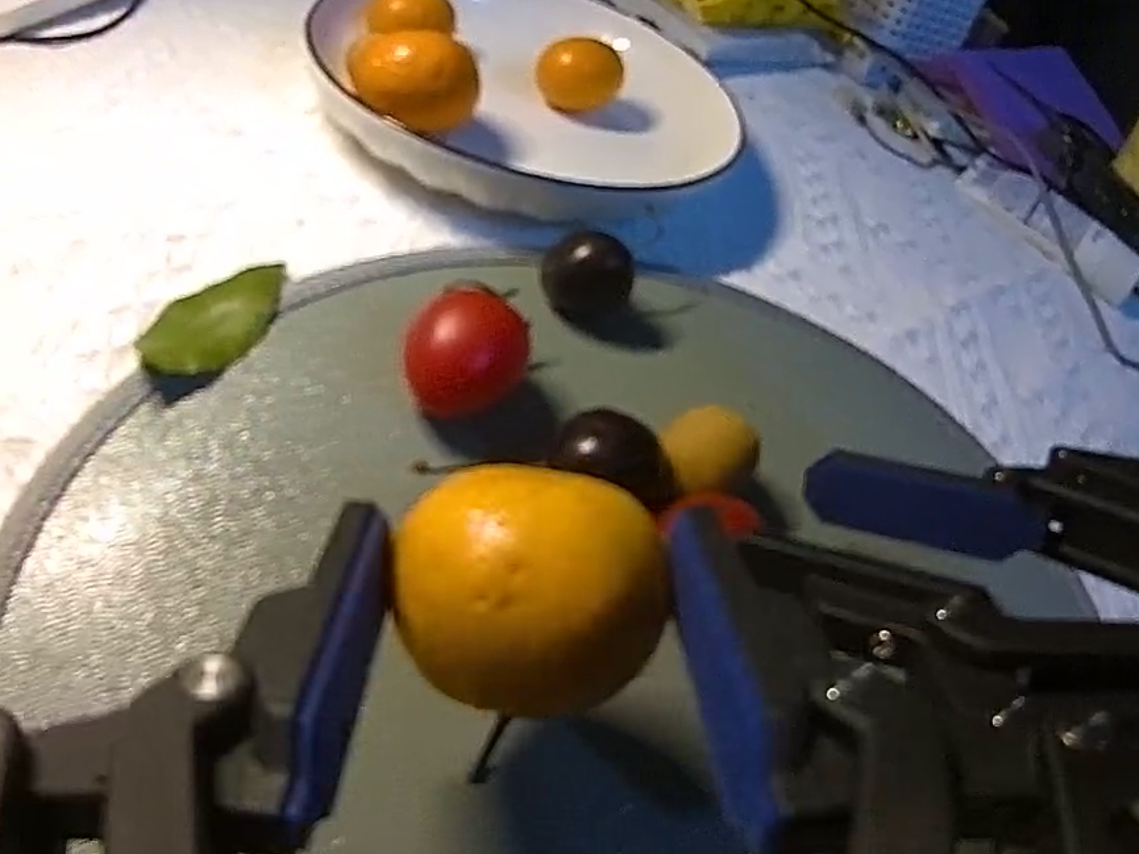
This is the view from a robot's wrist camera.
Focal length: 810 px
[request] the depth at the tomato at (466, 348)?
[reply] 187 millimeters.
[request] Any idea how far the white plate at (672, 128) is from the tomato at (466, 348)?
[reply] 193 millimeters.
[request] Tell me if the tomato at (466, 348) would slide into a 50 millimeters opening without touching the sides. (yes/no)
[reply] Yes.
[request] How far does the green leaf at (217, 324) lie from the point of view of this shot?
[reply] 201 millimeters.
[request] depth from camera for the white plate at (672, 128)
[reply] 339 millimeters.
